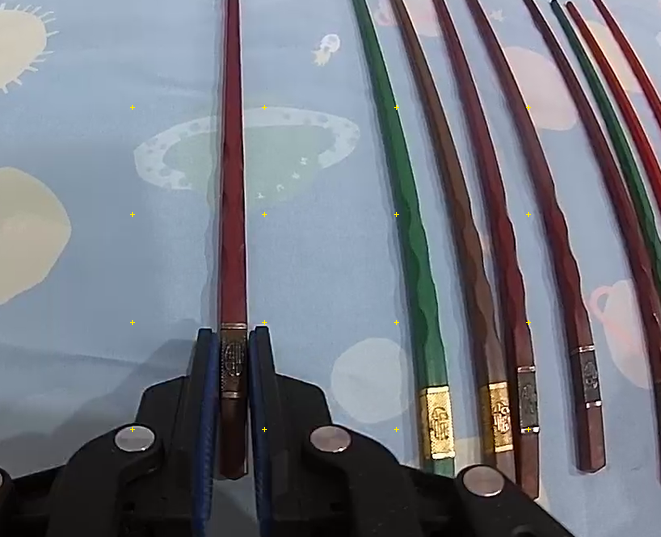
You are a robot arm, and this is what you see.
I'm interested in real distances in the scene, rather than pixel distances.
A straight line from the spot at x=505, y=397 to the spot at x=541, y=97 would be 5 inches long.
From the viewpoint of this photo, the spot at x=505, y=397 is 5 inches away.
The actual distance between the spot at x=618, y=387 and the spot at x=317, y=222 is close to 5 inches.
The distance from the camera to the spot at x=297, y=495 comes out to 3 inches.
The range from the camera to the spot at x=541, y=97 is 8 inches.
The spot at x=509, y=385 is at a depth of 6 inches.
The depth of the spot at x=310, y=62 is 7 inches.
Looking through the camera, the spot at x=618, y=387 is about 6 inches away.
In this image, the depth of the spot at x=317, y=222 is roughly 6 inches.
